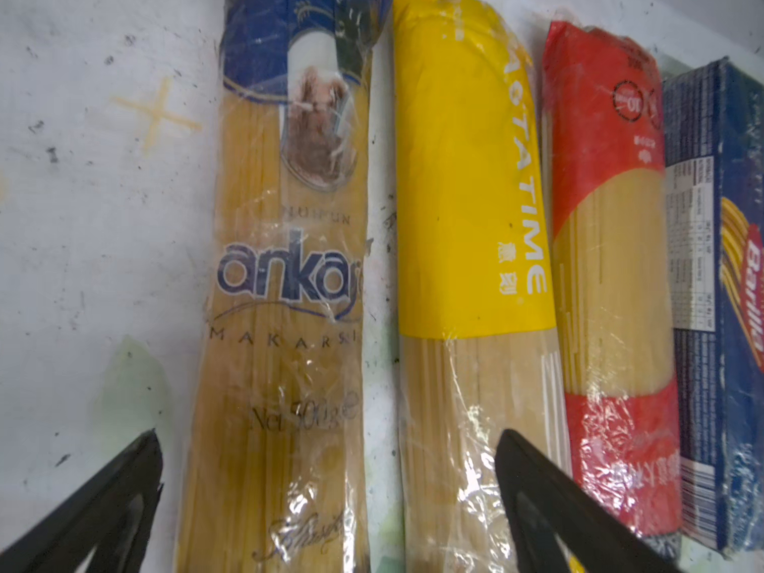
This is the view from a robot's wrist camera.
[request] How much do the fingers need to go left or right to get in line with the white label seen at x=691, y=225? I need it in mm.
[reply] 219 right
[request] Along the approach direction, how far is the white label seen at x=691, y=225 past the fingertips? I need it in mm. Leave out the unit.
[reply] 131
[request] camera image wise should i go up or down to be aiming at the white label seen at x=691, y=225
[reply] up
